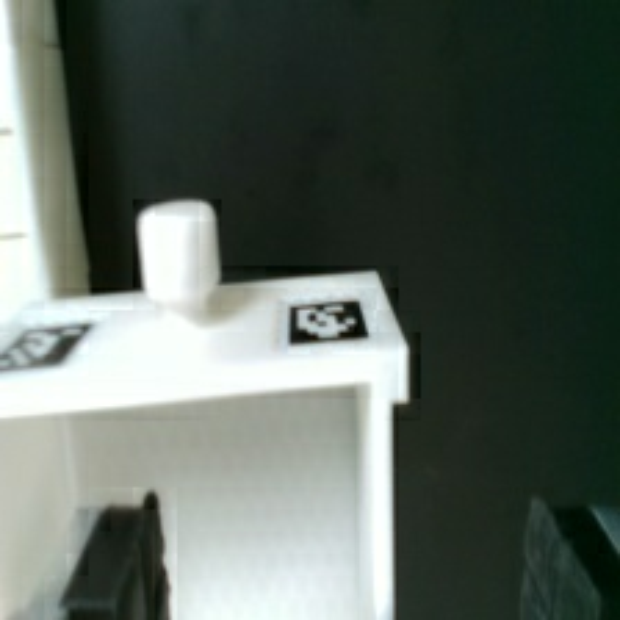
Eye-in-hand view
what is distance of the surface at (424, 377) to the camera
19.9 cm.
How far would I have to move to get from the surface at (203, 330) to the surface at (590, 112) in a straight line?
16.5 cm.
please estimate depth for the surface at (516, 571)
21.8 cm.
